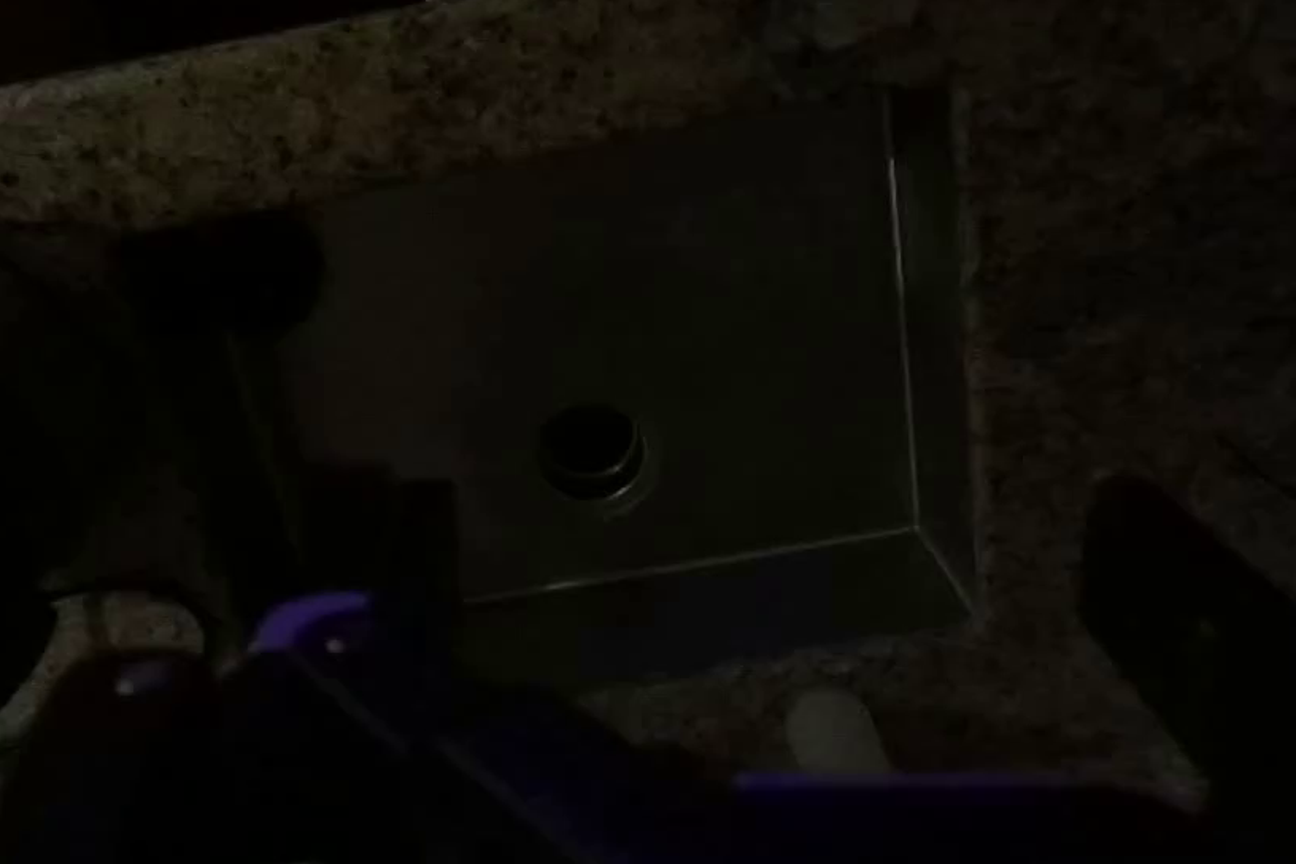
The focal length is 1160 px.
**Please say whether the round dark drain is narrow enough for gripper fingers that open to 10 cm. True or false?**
true

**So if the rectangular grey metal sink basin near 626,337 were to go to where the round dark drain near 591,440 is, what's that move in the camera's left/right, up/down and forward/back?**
left: 2.5 cm, down: 8.1 cm and forward: 5.6 cm

